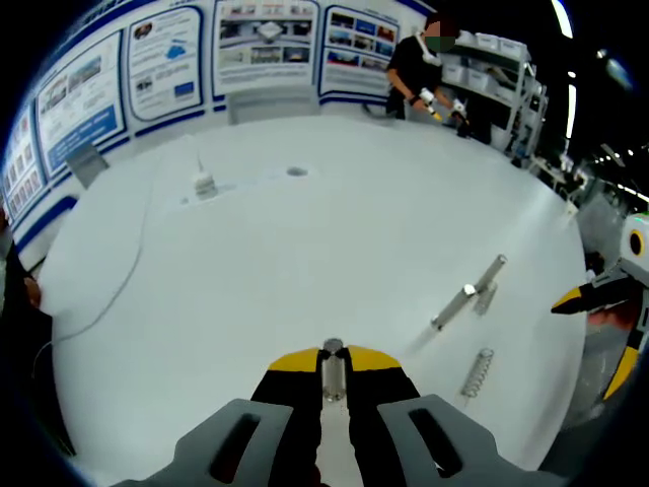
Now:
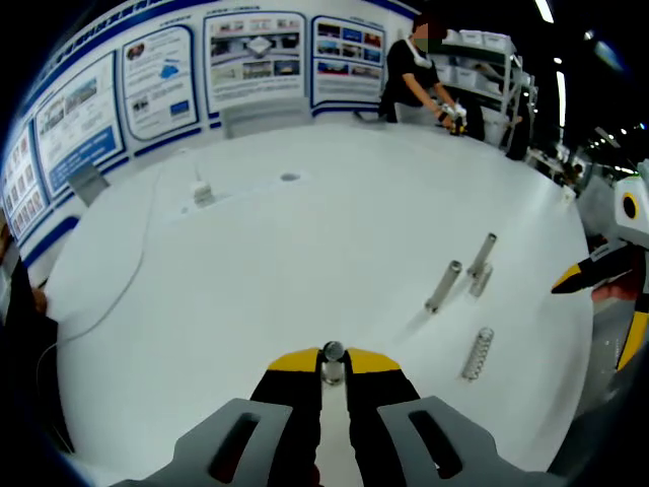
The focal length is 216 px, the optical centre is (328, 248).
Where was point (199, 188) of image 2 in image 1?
[201, 179]
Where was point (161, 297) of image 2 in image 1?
[160, 299]
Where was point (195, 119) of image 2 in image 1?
[199, 101]
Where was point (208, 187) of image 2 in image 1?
[210, 178]
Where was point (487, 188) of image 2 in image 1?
[493, 197]
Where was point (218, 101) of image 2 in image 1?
[224, 85]
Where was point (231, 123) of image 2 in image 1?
[236, 107]
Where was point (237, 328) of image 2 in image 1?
[243, 338]
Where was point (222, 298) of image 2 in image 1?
[226, 305]
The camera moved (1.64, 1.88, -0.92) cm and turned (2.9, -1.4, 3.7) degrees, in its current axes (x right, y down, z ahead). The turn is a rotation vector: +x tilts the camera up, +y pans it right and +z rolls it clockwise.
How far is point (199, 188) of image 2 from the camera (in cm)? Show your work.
Match in image 1: (201, 179)
Lens distortion: too large to triangulate
Estimated depth ≈ 29.5 cm
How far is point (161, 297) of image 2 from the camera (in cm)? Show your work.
Match in image 1: (160, 299)
Lens distortion: too large to triangulate
Estimated depth ≈ 18.2 cm
